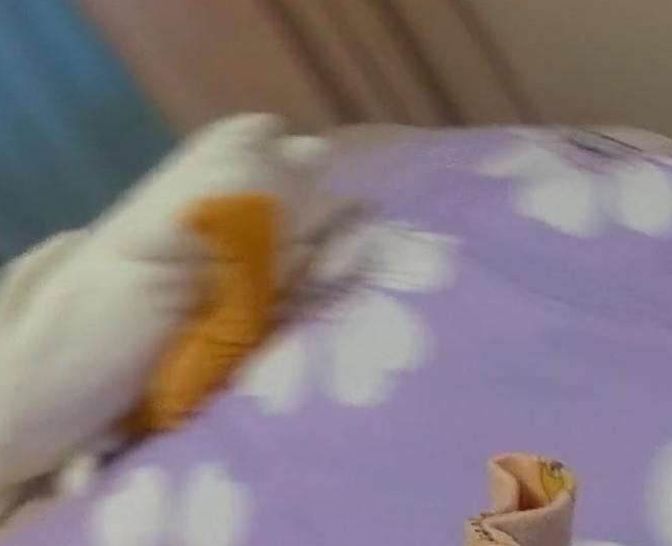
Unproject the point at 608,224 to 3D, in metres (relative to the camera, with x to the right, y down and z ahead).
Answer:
(0.214, -0.046, 0.474)

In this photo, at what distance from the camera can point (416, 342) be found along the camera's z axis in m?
0.49

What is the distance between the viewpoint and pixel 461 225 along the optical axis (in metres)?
0.54

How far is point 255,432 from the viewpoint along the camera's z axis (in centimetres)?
51.0

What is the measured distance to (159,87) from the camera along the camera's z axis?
1.19 meters

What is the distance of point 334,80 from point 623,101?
56.5cm

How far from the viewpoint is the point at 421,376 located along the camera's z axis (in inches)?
18.38

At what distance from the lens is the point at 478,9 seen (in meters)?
1.25

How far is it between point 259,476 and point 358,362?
0.12m

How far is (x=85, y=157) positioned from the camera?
1.20 metres

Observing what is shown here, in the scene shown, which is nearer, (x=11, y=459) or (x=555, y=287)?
(x=555, y=287)

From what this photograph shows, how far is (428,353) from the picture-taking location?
0.48 m

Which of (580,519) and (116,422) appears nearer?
(580,519)

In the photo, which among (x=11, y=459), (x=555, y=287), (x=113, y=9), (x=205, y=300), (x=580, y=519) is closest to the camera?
(x=580, y=519)

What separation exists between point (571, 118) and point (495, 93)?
0.20 metres

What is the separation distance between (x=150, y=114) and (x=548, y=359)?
3.498 ft

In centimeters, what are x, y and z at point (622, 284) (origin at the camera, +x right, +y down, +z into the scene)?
(20.1, 0.3, 41.4)

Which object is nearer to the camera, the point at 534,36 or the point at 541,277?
the point at 541,277

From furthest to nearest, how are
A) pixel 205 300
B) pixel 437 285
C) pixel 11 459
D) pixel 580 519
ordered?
pixel 11 459, pixel 205 300, pixel 437 285, pixel 580 519

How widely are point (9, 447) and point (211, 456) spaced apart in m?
0.27

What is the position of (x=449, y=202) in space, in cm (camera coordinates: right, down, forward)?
(10.1, -6.5, 56.9)

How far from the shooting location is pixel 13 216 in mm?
1179

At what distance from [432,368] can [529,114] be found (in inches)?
39.55
